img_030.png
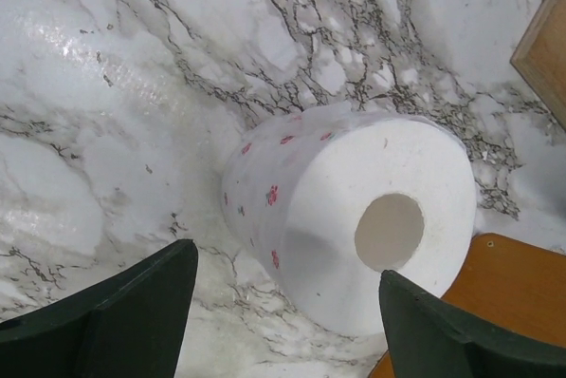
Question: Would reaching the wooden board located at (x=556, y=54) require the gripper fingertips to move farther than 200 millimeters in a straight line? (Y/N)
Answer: Y

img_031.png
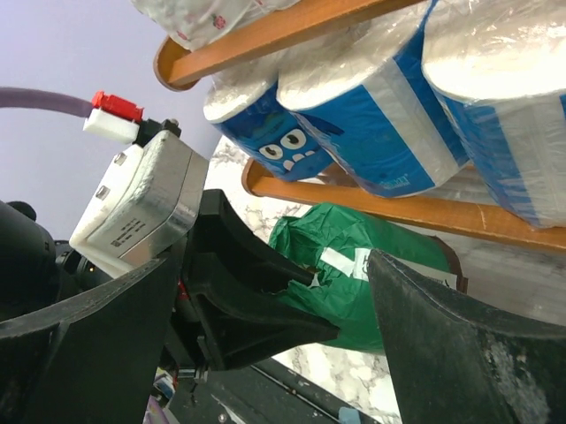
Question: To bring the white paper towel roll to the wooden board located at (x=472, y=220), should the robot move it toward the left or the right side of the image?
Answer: right

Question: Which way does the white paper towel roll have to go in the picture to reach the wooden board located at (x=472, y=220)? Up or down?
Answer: down

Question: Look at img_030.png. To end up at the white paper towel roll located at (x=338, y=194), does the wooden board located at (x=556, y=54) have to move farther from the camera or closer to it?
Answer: closer

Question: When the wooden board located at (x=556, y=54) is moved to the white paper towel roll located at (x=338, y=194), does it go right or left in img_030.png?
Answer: left

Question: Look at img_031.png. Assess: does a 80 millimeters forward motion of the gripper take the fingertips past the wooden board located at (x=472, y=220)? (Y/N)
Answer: Y

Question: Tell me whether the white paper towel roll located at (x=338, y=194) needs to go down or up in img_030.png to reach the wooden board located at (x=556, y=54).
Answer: up

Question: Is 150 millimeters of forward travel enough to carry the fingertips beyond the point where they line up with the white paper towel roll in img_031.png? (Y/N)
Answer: Y

